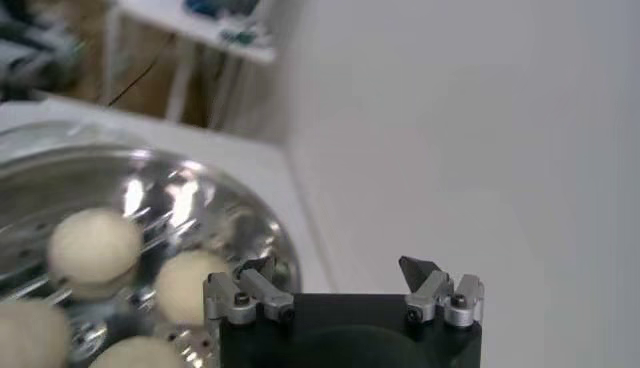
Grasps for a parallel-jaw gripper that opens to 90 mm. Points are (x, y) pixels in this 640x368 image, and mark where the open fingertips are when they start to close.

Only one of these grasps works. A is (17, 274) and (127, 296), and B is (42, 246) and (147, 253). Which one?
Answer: B

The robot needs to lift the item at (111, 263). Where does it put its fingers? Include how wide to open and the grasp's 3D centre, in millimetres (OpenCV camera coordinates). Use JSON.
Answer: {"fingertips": [[41, 253], [148, 245]], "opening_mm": 90, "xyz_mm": [-228, 65, 330]}

